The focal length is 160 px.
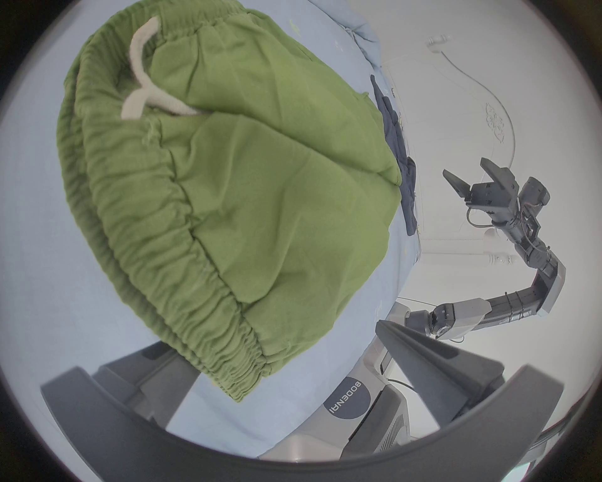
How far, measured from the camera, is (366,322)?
266mm

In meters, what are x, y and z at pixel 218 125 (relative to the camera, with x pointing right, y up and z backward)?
(-0.042, 0.058, -0.065)

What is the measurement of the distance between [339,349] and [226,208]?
0.23m

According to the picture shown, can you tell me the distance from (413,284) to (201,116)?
29.88 inches

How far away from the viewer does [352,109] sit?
156mm

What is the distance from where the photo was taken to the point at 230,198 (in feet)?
0.25

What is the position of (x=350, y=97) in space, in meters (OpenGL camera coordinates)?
(0.062, 0.181, -0.158)

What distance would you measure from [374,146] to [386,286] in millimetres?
308

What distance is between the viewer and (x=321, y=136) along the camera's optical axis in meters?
0.12

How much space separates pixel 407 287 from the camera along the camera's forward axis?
0.56 metres

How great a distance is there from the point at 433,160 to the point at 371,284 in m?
0.85

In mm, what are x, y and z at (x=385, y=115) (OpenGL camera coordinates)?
(275, 411, -413)

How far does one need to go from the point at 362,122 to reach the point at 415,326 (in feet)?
1.60

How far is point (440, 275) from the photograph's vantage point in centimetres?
62.7

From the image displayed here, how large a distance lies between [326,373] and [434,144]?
106.2cm

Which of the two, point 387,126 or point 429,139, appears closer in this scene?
point 387,126

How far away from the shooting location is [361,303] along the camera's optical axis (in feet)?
0.81

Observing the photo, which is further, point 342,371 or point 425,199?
point 425,199

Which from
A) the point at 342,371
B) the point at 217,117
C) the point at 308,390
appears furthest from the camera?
the point at 342,371

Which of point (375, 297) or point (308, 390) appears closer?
point (308, 390)

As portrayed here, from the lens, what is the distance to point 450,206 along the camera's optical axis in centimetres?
63.6

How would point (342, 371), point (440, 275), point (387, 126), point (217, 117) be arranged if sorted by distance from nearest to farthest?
point (217, 117), point (342, 371), point (387, 126), point (440, 275)

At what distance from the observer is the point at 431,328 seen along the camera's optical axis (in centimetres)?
33.1
